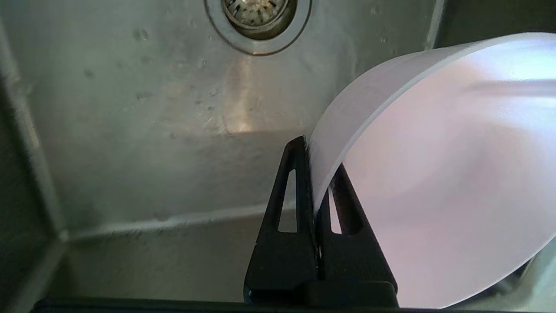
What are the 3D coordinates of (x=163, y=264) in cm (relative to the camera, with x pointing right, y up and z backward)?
(-13.7, -12.4, -33.4)

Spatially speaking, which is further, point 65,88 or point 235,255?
point 235,255

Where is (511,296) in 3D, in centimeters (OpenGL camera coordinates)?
(26.4, -15.5, -31.9)

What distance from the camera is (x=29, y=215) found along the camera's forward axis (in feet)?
0.905

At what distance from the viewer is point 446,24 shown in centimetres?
36.6

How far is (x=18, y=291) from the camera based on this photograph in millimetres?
251

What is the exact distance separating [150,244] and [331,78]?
307mm

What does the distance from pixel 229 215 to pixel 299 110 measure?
0.555ft

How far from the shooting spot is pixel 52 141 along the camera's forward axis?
282 millimetres

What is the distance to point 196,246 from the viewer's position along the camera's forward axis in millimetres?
353

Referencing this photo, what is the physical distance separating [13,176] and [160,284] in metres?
0.178

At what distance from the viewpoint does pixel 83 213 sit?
12.71 inches

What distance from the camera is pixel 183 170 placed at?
0.343 m

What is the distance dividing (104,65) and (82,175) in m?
0.123

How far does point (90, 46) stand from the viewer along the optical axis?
261 millimetres

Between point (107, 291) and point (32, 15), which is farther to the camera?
point (107, 291)

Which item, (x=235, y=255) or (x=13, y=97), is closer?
(x=13, y=97)

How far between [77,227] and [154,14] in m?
0.254

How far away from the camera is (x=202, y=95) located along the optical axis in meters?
0.315

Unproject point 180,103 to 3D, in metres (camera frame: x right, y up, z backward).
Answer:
(-0.109, 0.062, -0.310)

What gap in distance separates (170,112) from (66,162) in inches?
4.67
